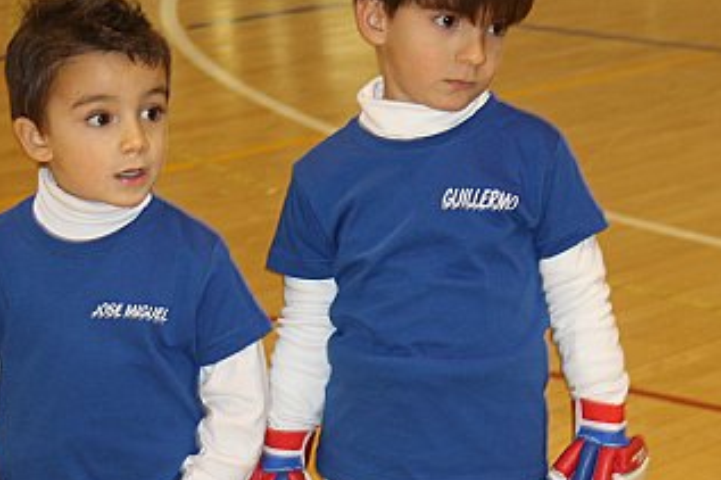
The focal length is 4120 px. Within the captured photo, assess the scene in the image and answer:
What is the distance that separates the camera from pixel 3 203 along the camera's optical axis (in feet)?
45.1

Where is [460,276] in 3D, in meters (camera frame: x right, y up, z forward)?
(0.12, -0.05, 5.13)

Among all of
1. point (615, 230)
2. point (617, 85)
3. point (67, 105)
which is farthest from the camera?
point (617, 85)

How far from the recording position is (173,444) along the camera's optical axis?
5.12m

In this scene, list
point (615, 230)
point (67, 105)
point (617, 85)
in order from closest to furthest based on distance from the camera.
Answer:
point (67, 105), point (615, 230), point (617, 85)

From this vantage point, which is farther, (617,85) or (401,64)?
(617,85)

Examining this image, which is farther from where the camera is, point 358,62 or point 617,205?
point 358,62

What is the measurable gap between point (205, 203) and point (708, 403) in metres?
3.84

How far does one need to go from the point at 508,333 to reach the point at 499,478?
188 millimetres

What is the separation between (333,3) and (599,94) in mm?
4526

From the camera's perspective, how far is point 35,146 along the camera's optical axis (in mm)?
5142

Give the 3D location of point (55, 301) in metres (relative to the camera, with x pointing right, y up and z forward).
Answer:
(-0.37, -0.08, 5.04)

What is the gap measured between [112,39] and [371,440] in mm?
617

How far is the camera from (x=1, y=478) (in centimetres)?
522

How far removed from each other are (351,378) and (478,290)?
21 cm

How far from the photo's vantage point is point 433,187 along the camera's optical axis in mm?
5126

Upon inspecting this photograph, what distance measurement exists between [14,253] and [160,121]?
0.25 metres

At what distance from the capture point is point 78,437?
5.08 meters

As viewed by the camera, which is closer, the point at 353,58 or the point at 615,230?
the point at 615,230

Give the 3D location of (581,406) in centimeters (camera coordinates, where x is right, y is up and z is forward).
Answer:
(28, -21, 522)

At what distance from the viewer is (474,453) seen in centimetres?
518

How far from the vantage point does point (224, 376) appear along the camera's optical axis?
199 inches

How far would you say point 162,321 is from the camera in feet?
16.5
